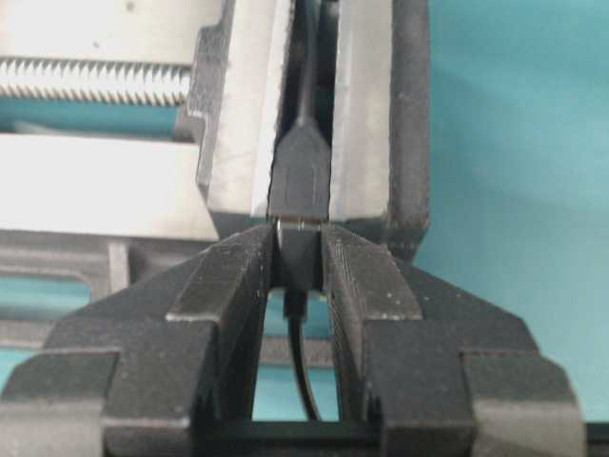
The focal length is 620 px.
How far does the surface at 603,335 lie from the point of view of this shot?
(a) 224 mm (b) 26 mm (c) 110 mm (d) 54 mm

a

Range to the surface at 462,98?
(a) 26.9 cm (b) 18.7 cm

a

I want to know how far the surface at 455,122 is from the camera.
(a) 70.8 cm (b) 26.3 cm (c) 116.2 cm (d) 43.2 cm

b

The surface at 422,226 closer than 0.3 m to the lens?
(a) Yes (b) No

a

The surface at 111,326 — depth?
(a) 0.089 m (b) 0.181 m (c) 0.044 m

a

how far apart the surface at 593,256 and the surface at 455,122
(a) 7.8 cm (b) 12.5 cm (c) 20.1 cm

a

